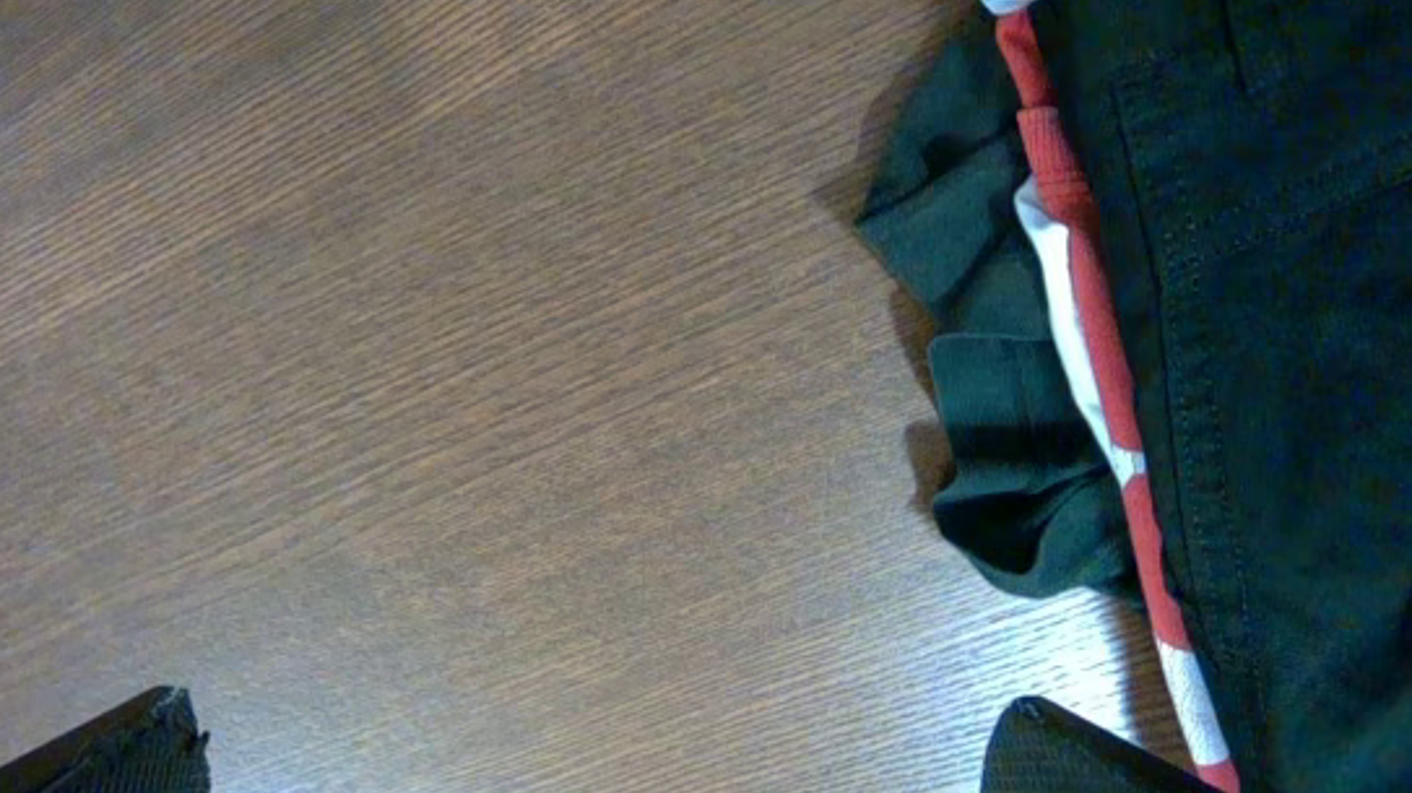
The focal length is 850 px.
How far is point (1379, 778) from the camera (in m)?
0.21
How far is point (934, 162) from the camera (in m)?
0.23
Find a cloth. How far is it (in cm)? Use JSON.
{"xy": [1054, 198], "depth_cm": 21.9}
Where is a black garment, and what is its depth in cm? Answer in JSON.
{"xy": [1025, 508], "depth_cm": 24.0}
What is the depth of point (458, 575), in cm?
27.6
